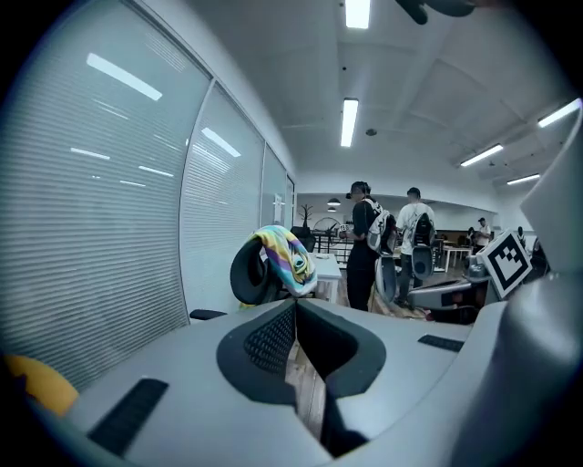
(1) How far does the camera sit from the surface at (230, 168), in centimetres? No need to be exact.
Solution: 111 centimetres from the camera.
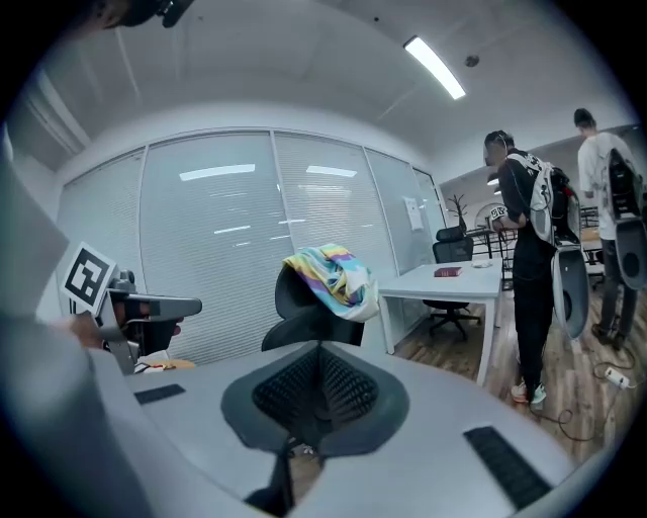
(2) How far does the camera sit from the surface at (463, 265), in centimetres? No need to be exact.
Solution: 121 centimetres from the camera.
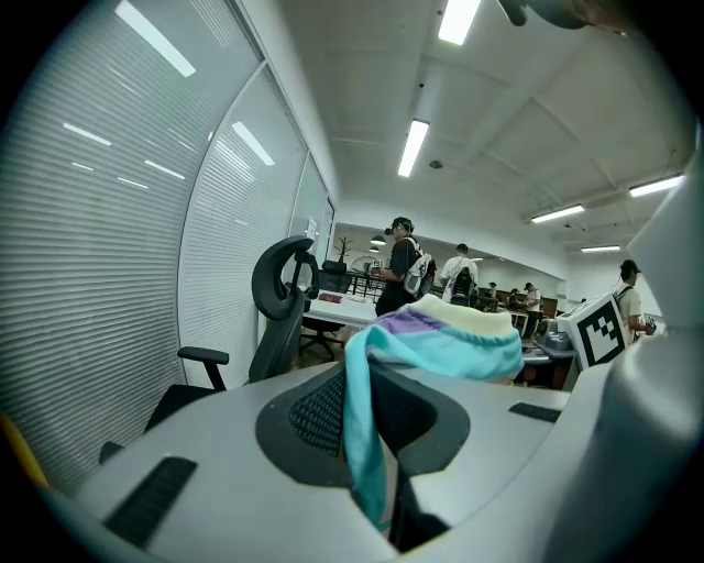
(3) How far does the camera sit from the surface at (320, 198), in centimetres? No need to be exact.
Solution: 231 centimetres from the camera.
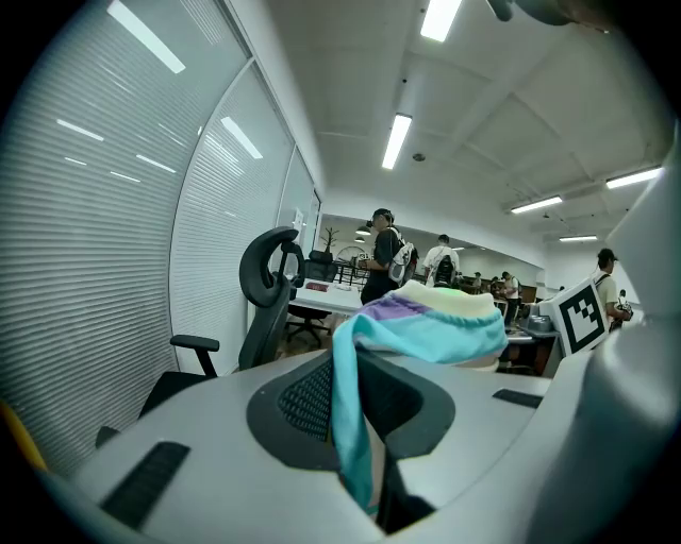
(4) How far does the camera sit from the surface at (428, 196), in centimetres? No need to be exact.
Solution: 339 centimetres from the camera.
